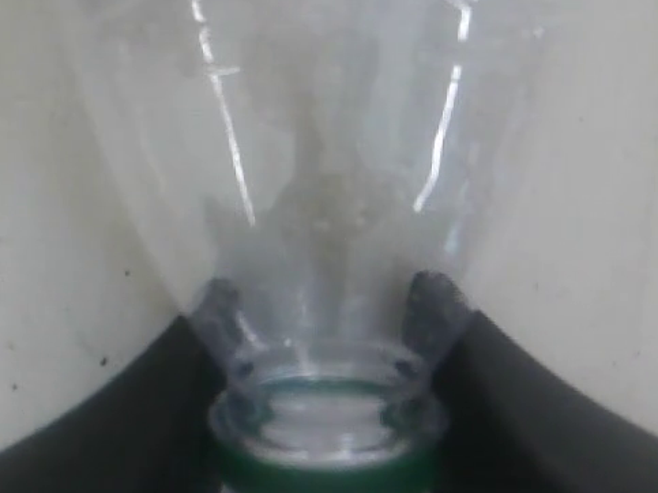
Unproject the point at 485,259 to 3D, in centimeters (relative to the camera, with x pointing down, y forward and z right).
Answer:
(0.2, 13.1, 3.0)

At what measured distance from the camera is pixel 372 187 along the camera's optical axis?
129 millimetres

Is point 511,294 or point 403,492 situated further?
point 511,294

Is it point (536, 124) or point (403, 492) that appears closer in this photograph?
point (403, 492)

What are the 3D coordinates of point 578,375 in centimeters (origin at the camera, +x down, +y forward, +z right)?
(2.4, 13.2, 4.8)

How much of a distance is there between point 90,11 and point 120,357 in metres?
0.066

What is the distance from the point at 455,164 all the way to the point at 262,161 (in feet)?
0.123

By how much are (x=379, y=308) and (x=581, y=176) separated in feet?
0.148

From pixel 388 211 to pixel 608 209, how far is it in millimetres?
41

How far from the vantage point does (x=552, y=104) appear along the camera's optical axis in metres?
0.125

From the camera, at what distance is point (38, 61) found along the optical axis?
0.123 m

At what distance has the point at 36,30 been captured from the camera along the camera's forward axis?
123 millimetres

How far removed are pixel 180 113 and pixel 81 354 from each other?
0.051m

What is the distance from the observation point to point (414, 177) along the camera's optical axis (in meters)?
0.130

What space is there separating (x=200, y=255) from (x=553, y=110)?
7.2cm

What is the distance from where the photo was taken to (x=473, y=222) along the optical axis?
131 mm

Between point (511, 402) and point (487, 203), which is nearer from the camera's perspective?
point (511, 402)

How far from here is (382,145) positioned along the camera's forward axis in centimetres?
12.8

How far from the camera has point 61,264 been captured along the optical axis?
0.129m

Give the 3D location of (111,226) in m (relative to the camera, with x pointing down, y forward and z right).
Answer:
(-0.004, 0.128, -0.042)

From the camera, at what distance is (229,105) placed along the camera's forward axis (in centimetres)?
12.6
